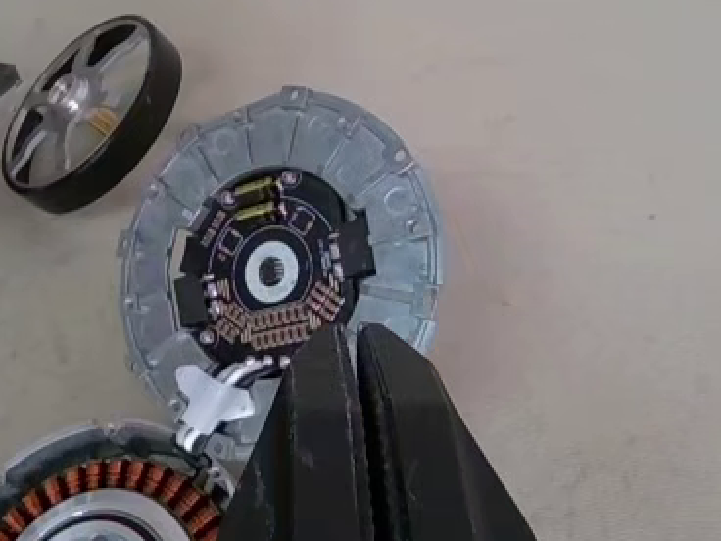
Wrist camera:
1. Out of the spot at (500, 110) and the spot at (116, 424), which is closer in? Answer in JSON.
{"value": "spot at (116, 424)"}
2. I want the one farther from the camera, the spot at (559, 475) or the spot at (459, 508). Answer in JSON.
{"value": "spot at (559, 475)"}
3. In the actual world, the spot at (224, 144) is how far from the spot at (559, 475), in mm? Answer in JSON.
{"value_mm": 117}
4. Range to the spot at (191, 247), in mm? Answer in JSON.
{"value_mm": 202}
5. What's the camera's distance to the spot at (700, 195), in mm? Answer in JSON.
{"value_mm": 233}
6. How far does the spot at (700, 195) sit from the spot at (191, 247), in mm? Answer in JSON.
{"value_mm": 144}
